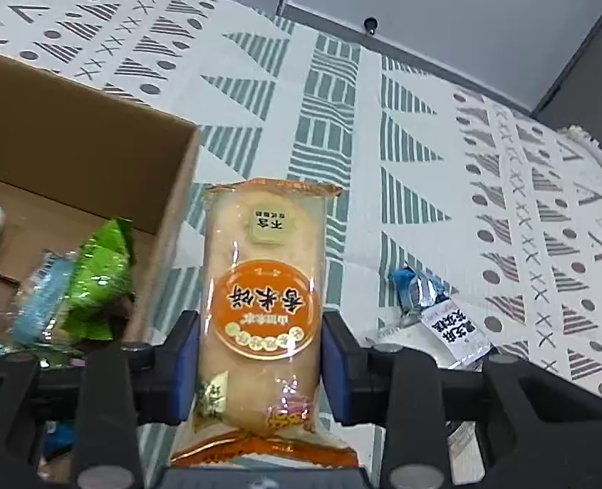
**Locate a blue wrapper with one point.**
[414, 286]

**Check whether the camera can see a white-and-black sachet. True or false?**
True.

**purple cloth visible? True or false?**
False.

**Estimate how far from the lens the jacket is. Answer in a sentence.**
This photo doesn't show any jacket.

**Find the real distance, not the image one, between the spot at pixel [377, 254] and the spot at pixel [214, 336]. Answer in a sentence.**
It's about 273 mm.

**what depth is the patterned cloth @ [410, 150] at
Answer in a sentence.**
It's roughly 492 mm from the lens.

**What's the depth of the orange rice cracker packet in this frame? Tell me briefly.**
132 mm.

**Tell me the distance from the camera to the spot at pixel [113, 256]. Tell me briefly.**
About 227 mm.

